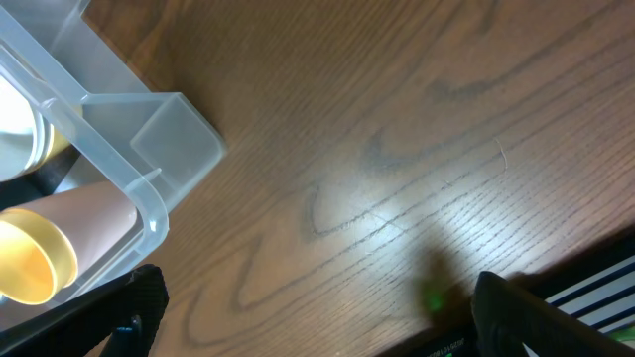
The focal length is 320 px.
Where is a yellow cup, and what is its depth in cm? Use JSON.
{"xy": [38, 258], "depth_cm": 22.7}
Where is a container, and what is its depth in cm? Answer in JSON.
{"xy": [140, 133], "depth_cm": 30.1}
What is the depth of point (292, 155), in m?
0.288
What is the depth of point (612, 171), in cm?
24.9
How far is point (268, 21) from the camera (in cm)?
25.0
